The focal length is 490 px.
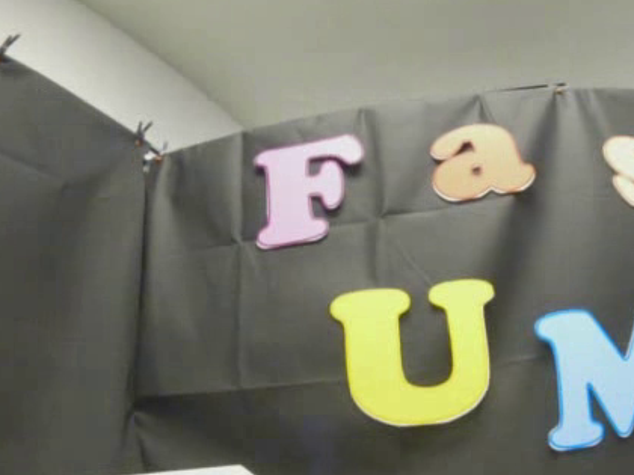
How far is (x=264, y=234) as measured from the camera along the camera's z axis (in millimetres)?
1252

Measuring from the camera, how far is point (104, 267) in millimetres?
1215

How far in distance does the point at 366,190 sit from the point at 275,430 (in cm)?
69.8

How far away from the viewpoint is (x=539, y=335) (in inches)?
35.19

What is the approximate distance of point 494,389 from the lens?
2.860 ft

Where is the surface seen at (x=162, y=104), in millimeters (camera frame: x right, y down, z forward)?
(-891, -935, 2672)

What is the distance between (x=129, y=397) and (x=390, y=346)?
2.282 ft

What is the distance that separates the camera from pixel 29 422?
813 mm

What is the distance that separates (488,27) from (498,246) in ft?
6.654

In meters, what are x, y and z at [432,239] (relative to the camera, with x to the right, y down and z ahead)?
(0.263, -0.002, 1.089)

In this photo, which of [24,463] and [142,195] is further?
[142,195]

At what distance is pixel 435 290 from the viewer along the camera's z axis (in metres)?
1.012

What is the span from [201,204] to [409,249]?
0.638 meters

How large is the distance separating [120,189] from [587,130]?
1319mm

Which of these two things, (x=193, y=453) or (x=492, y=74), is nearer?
(x=193, y=453)

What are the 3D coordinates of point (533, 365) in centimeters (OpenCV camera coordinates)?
(44.0, 27.5, 86.9)

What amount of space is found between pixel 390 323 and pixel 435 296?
0.390ft

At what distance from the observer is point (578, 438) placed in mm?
773

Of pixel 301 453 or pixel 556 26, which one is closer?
pixel 301 453

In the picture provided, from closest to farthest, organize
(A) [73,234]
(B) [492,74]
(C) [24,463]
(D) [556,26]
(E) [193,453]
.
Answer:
(C) [24,463]
(E) [193,453]
(A) [73,234]
(D) [556,26]
(B) [492,74]

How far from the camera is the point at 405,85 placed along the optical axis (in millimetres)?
2963

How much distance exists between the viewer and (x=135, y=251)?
1.360 metres

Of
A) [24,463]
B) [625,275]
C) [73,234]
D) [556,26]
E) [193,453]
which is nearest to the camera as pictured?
[24,463]
